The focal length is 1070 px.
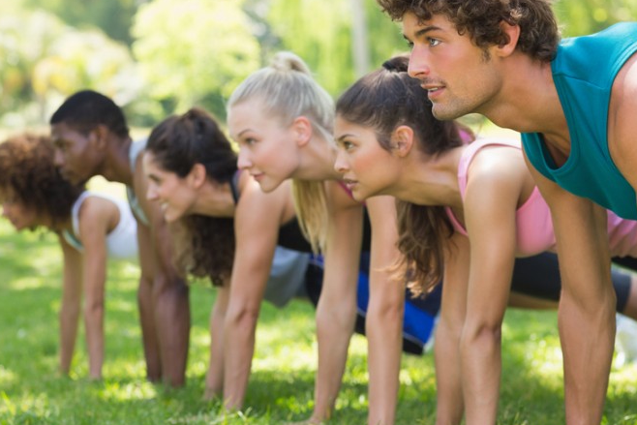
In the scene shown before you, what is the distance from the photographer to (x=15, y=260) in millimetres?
12347

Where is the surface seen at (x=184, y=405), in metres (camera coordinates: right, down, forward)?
(-0.64, 0.91, 5.08)

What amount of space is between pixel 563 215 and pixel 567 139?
1.31ft

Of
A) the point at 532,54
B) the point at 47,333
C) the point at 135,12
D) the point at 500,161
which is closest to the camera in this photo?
the point at 532,54

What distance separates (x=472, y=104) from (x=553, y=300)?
2.41 metres

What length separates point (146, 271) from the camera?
6.08 metres

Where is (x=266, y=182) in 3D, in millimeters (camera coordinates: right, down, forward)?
(-222, -129, 4594)

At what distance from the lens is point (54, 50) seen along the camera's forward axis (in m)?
43.6

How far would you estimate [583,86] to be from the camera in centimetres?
290

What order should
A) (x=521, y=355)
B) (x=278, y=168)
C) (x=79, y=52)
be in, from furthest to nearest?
(x=79, y=52) > (x=521, y=355) > (x=278, y=168)

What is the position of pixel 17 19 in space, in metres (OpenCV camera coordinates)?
(-13.33, -8.55, 48.11)

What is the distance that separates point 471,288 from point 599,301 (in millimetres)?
441

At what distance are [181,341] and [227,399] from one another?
937 millimetres

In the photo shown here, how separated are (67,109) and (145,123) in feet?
131

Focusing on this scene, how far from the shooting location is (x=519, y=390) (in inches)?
208

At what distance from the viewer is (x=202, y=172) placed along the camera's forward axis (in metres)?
5.18

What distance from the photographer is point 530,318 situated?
788cm

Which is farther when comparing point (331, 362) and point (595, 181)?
point (331, 362)

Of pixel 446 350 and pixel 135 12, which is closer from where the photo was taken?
pixel 446 350

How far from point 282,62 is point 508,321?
3478mm

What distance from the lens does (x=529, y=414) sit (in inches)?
184

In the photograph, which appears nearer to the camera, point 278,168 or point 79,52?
point 278,168

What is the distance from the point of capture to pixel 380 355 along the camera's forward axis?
169 inches
